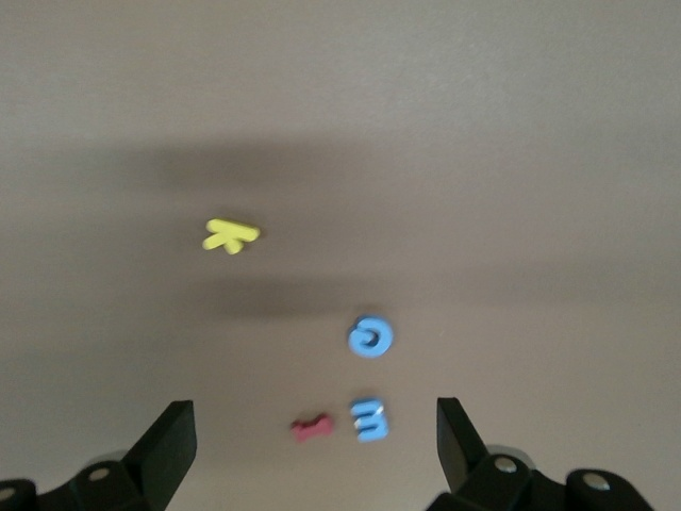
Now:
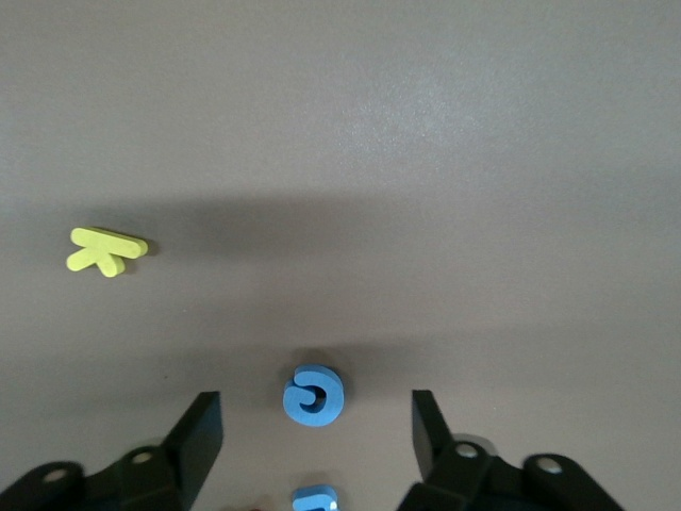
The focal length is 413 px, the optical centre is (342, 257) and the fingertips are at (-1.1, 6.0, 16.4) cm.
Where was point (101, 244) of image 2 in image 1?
[228, 231]
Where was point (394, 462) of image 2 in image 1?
[432, 378]
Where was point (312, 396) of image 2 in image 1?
[369, 337]
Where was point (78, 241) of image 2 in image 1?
[211, 229]
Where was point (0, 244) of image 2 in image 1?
[155, 230]
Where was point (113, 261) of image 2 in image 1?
[235, 243]
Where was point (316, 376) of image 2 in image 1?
[372, 323]
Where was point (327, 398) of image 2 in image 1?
[380, 338]
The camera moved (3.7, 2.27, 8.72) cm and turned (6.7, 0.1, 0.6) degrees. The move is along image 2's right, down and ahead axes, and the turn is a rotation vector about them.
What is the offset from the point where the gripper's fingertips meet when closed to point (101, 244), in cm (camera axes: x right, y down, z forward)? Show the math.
Match in image 1: (228, 231)
Lens distortion: small
Corrected for the turn = (228, 231) rotated by (-6.7, -0.1, -0.6) degrees = (227, 281)
Disparity in x = 227 - 101 = 126 px
Pixels from centre = 227 - 342 = -115 px
Depth = (focal length · move right - pixels from centre · move ahead) / disparity = (413 · 3.7 - (-115) · 8.72) / 126 = (1528.1 - (-1002.8)) / 126 = 2530.9 / 126 = 20.1 cm
Right of the camera ≈ -11.9 cm
Down from the camera ≈ -0.6 cm
Offset = (right, down, depth) - fingertips = (-11.9, -0.6, 20.1) - (-1.1, 6.0, 16.4) = (-10.8, -6.6, 3.7) cm
Between the fingers? no
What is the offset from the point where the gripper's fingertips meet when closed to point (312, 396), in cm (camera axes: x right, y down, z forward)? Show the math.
Match in image 1: (369, 337)
Lens distortion: small
Corrected for the turn = (369, 337) rotated by (-6.7, -0.1, -0.6) degrees = (370, 388)
Disparity in x = 370 - 312 = 58 px
Pixels from centre = 370 - 342 = 28 px
Depth = (focal length · move right - pixels from centre · move ahead) / disparity = (413 · 3.7 - 28 · 8.72) / 58 = (1528.1 - 244.16) / 58 = 1283.94 / 58 = 22.1 cm
Right of the camera = (x - centre x) · depth / focal length = (312 - 342) · 22.1 / 413 = -1.6 cm
Down from the camera = (y - centre y) · depth / focal length = (396 - 257) · 22.1 / 413 = 7.4 cm
Offset = (right, down, depth) - fingertips = (-1.6, 7.4, 22.1) - (-1.1, 6.0, 16.4) = (-0.5, 1.4, 5.7) cm
Between the fingers? no
